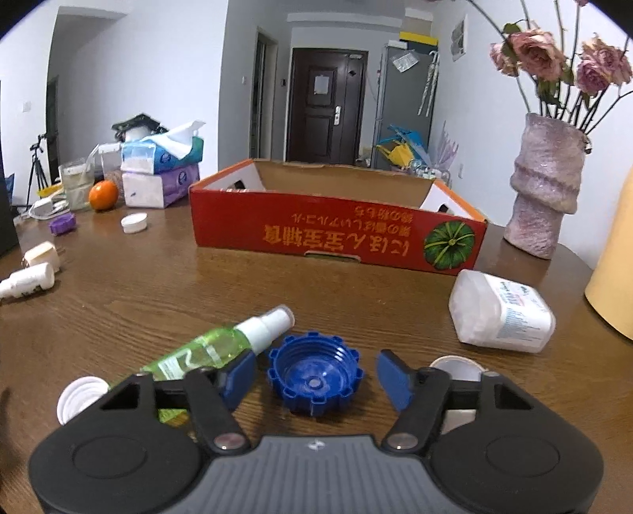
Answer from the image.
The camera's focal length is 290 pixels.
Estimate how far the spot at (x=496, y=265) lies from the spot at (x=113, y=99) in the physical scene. 365.8 centimeters
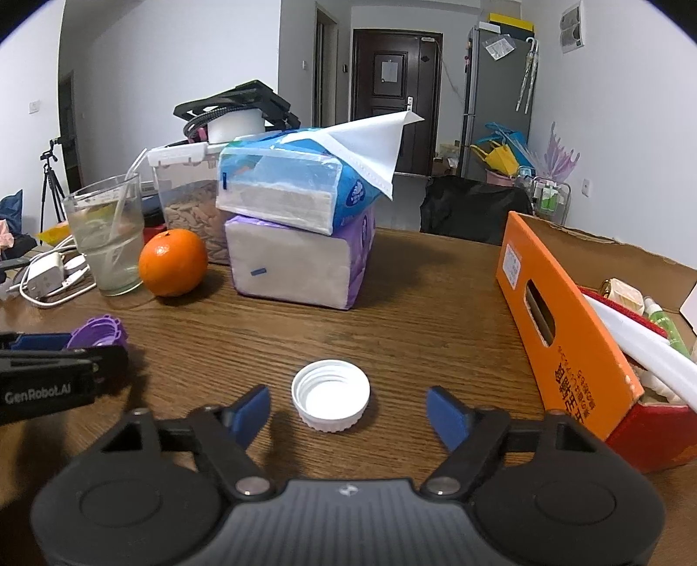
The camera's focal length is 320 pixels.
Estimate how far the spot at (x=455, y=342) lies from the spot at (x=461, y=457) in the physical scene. 15.8 centimeters
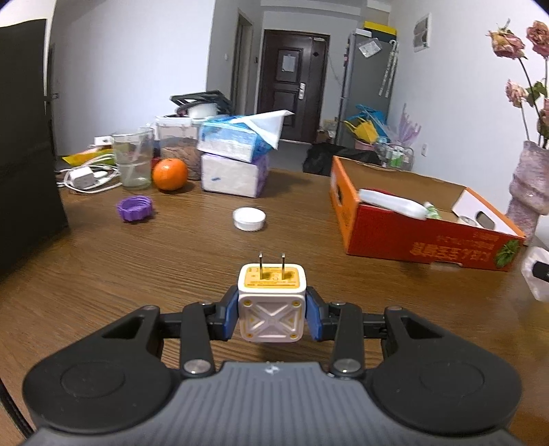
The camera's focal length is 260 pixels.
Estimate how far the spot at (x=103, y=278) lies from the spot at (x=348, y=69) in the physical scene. 294.8 centimeters
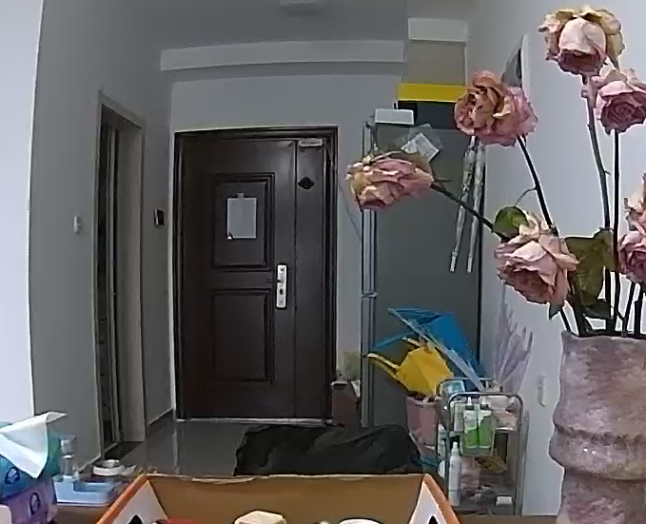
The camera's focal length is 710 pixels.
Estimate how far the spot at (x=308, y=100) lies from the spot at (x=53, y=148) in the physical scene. 221.8 centimeters
